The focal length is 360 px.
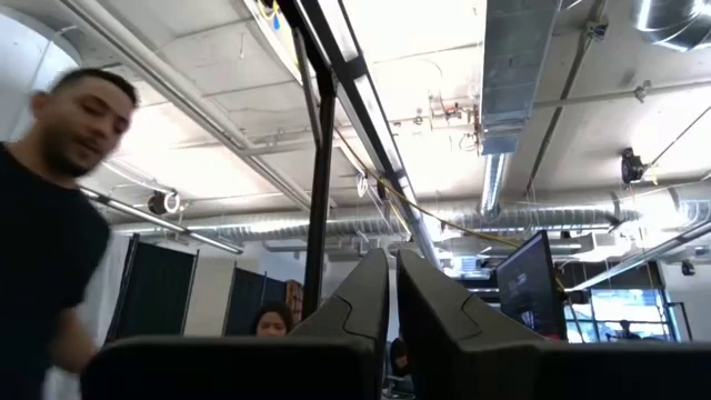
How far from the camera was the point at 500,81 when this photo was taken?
7.211 feet

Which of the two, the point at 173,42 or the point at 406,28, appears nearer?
the point at 406,28

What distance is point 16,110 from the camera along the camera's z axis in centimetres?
222.7

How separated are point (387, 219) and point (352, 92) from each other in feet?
10.93

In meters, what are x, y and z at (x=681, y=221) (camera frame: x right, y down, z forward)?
(3.570, 0.225, 3.951)

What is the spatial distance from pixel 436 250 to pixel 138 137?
3.88 metres

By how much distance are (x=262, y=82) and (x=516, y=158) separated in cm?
254.1

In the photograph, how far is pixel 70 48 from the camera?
8.575 feet

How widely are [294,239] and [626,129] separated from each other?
4.11 meters

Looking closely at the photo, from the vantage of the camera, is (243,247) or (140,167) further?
(243,247)

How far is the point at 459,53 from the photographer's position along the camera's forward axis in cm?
239.4

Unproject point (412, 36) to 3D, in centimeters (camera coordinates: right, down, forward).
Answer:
(34.5, -105.1, 229.2)

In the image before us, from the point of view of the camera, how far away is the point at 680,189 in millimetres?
3686

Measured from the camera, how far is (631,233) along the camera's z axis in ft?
13.97

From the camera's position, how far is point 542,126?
3153mm

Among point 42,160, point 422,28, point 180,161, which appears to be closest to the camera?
point 42,160

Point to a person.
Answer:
(50, 211)

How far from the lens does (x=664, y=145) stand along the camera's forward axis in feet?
10.56
